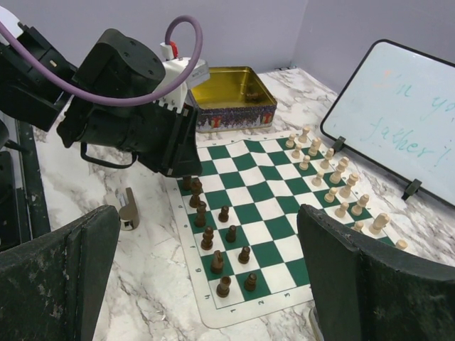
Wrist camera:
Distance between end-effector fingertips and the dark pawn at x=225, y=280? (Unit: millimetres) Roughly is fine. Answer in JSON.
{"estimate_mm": 248}
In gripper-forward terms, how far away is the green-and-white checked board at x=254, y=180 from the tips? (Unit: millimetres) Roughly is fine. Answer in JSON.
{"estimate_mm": 252}
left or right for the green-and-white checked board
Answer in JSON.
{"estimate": "right"}
